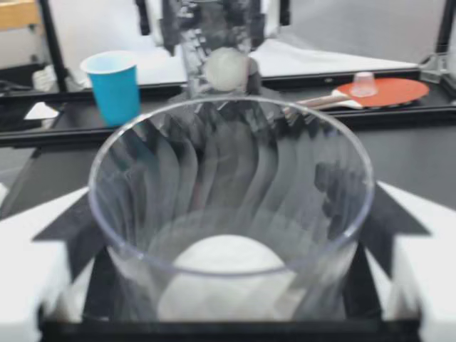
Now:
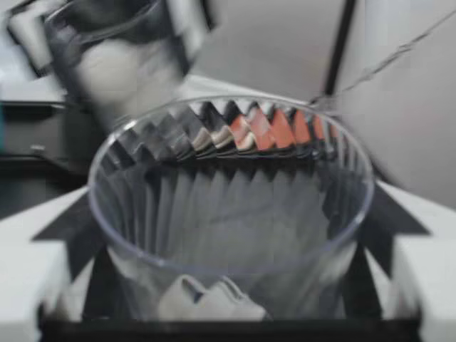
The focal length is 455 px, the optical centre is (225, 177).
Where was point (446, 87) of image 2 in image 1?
out of view
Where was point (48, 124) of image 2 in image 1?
[176, 99]
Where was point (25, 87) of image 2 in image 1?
[156, 72]
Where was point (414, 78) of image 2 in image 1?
out of view
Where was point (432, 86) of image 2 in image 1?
out of view
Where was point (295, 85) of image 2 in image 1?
[406, 45]
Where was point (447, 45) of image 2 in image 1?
out of view
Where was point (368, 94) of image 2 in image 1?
out of view
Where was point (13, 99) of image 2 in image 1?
[147, 82]
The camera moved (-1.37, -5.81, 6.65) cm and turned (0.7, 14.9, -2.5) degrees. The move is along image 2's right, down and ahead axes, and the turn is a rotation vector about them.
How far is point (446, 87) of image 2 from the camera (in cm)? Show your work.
In image 1: out of view, so can't triangulate
Depth ≈ 65.7 cm
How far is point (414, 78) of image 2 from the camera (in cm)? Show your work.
In image 1: out of view, so can't triangulate
Depth ≈ 71.1 cm
